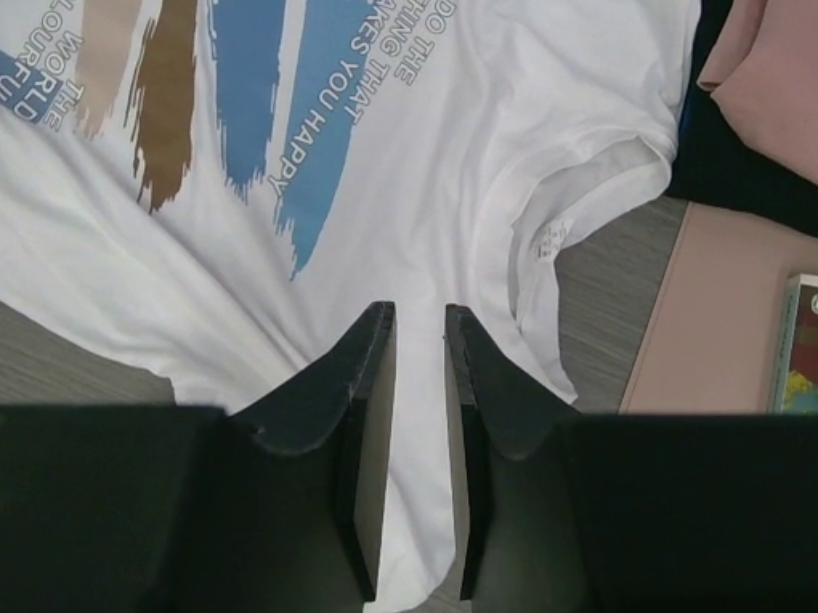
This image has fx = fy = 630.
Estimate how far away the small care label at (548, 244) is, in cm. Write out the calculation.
True span ≈ 2.7 cm
Edges: (541, 260), (561, 218)
Apparent span = √((561 - 541)² + (260 - 218)²) = 47 px
Depth = focal length · true span / apparent span = 630 · 2.7 / 47 = 36.2 cm
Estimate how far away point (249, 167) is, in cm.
37.2
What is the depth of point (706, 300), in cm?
37.2
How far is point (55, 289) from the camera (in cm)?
35.5
